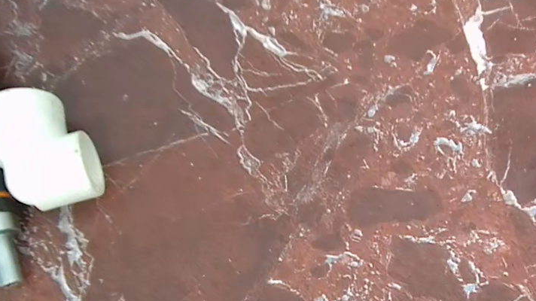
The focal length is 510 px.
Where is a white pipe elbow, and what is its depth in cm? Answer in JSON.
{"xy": [49, 162], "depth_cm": 25.9}
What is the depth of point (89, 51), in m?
0.312
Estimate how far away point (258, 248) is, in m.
0.282
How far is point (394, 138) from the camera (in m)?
0.300
